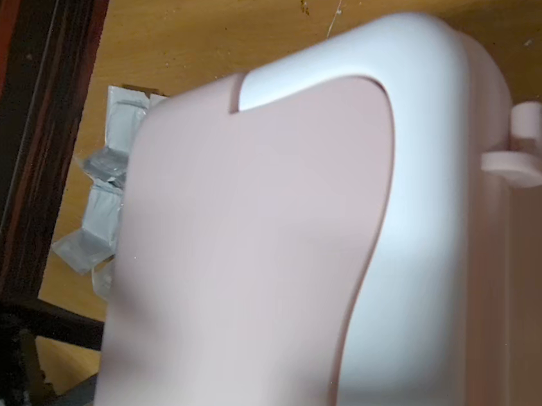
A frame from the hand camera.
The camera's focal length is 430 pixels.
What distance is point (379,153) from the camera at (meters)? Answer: 0.107
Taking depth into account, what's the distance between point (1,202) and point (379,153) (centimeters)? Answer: 71.3
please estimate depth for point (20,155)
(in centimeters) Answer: 70.6
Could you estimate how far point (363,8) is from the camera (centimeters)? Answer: 32.6
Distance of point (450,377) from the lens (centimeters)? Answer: 8.7
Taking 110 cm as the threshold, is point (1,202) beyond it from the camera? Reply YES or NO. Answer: NO
